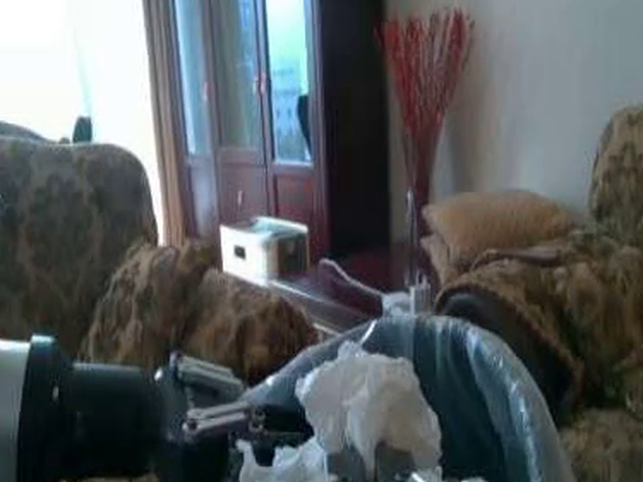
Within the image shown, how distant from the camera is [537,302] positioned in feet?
4.428

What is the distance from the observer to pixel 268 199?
294.7 centimetres

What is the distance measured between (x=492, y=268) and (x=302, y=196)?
4.552 ft

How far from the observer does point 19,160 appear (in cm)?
158.3

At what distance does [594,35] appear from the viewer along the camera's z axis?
197.6 cm

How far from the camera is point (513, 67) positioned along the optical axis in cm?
223.2

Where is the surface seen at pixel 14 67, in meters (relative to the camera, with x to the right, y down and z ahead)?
(-1.816, -0.766, 3.367)

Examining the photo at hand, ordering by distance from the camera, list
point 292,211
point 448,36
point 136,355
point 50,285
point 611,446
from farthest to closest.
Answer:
point 292,211 → point 448,36 → point 50,285 → point 136,355 → point 611,446

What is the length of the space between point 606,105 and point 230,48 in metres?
1.893

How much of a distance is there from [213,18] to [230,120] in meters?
0.438

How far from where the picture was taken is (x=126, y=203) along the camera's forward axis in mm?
1737

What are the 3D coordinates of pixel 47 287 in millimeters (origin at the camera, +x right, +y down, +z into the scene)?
(-767, 98, 1567)

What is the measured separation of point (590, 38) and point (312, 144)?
1184mm

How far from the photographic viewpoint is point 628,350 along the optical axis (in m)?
1.285

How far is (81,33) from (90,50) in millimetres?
88

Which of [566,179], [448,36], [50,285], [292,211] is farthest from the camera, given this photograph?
[292,211]

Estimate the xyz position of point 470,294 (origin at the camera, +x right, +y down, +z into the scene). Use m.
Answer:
(0.378, 0.101, 1.405)

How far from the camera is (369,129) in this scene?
2.708m

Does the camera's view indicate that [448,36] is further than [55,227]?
Yes

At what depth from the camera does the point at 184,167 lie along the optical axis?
368.7cm

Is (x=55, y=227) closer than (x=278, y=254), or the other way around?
(x=55, y=227)

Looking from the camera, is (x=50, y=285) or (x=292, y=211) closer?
(x=50, y=285)

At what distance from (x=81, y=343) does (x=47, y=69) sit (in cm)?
235.1
